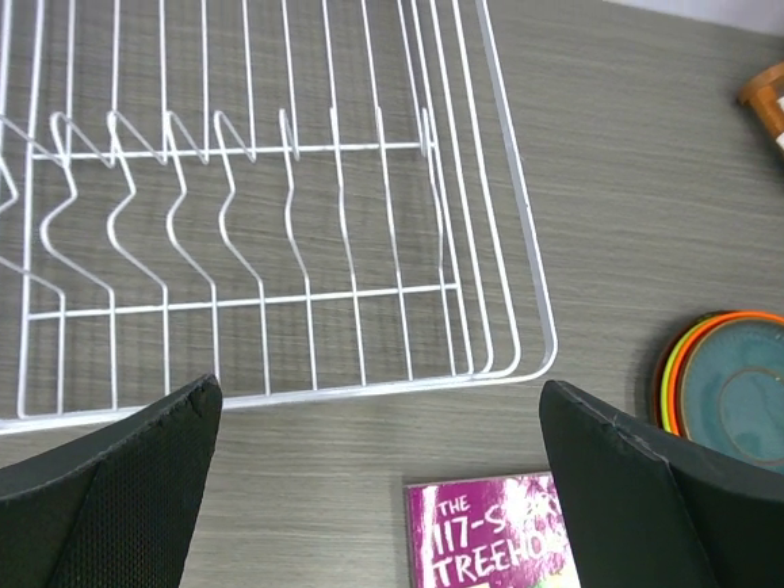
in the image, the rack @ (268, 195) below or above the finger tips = above
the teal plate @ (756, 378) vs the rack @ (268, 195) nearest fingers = rack
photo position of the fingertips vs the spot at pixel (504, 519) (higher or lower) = higher
